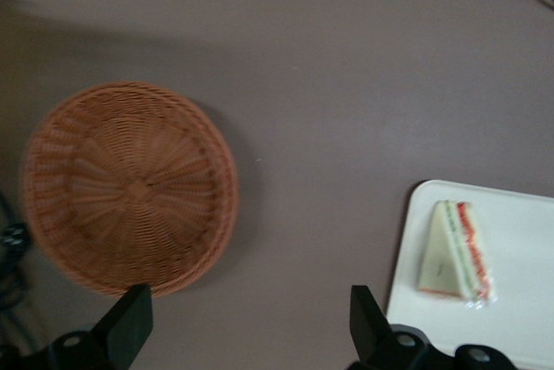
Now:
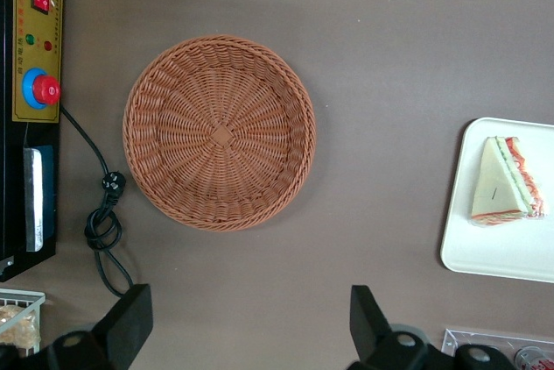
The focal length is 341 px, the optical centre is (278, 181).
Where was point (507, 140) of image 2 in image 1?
[458, 206]
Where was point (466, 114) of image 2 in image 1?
[413, 174]
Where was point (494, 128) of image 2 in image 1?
[445, 191]
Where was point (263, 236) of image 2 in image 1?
[186, 300]
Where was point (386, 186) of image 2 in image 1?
[324, 250]
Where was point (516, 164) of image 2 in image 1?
[465, 236]
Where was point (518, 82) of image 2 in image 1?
[471, 142]
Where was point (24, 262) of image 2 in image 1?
out of view
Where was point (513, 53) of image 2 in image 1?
[465, 110]
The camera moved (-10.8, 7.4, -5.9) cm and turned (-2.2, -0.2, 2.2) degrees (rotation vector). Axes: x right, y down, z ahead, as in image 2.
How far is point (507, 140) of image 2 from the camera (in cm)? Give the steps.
Match in image 1: (458, 206)
Lens distortion: small
Corrected for the turn = (458, 206) rotated by (2.2, 0.2, -2.2) degrees = (460, 186)
Parallax in x = 460 − 507 = -47 px
Pixels from centre = 460 − 278 = 182 px
Depth = (focal length × move right − pixels from centre × move ahead) / parallax = (341 × (-10.8) − 182 × (-5.9)) / (-47) = (-3682.8 − (-1073.8)) / (-47) = -2609 / (-47) = 55.5 cm
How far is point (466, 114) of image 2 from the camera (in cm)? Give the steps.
Match in image 1: (413, 174)
Lens distortion: small
Corrected for the turn = (413, 174) rotated by (2.2, 0.2, -2.2) degrees = (414, 156)
Parallax in x = 414 − 466 = -52 px
Pixels from centre = 414 − 278 = 136 px
Depth = (focal length × move right − pixels from centre × move ahead) / parallax = (341 × (-10.8) − 136 × (-5.9)) / (-52) = (-3682.8 − (-802.4)) / (-52) = -2880.4 / (-52) = 55.4 cm
